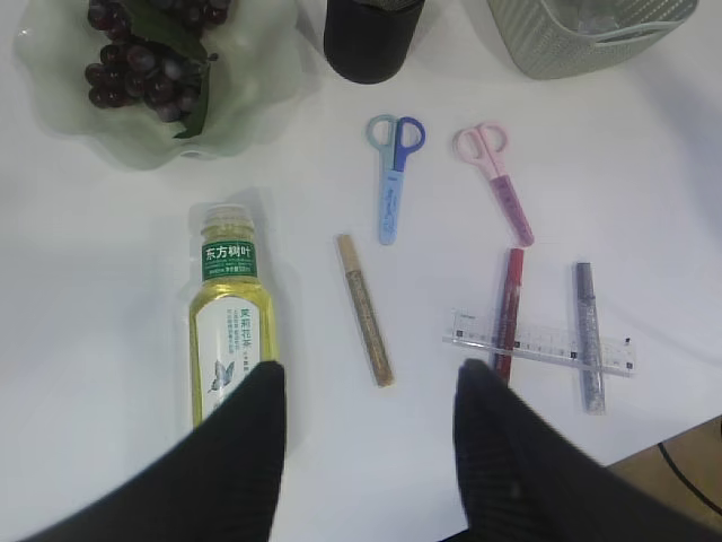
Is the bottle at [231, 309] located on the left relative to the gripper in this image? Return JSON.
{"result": true}
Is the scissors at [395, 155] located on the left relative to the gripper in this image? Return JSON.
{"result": false}
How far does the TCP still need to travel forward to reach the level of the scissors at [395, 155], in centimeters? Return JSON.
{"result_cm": 39.5}
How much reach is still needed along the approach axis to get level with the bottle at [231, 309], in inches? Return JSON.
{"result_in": 9.9}
